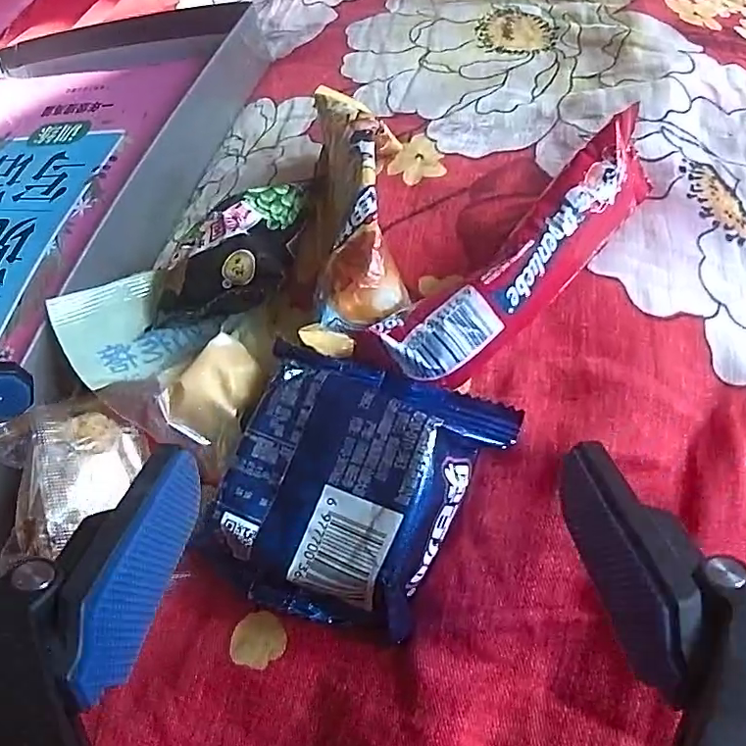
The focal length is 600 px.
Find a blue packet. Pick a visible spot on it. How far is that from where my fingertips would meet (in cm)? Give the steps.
Where the fingertips would meet: at (388, 458), depth: about 12.9 cm
Blue packet: at (350, 469), depth: about 14.1 cm
Forward = object depth - fingertip depth = 14.1 - 12.9 = 1.2 cm
Right of the fingertips: about -0.9 cm
Down from the fingertips: about 0.6 cm
Distance = sqrt(forward^2 + right^2 + down^2) = sqrt(1.2^2 + (-0.9)^2 + 0.6^2) = 1.6 cm
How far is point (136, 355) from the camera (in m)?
0.181
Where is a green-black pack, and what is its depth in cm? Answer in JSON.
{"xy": [232, 255], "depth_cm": 17.7}
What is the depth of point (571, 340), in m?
0.167
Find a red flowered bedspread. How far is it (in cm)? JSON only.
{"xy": [733, 488], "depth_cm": 12.9}
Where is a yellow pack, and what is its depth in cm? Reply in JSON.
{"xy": [350, 204], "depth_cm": 18.0}
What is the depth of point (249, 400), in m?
0.165
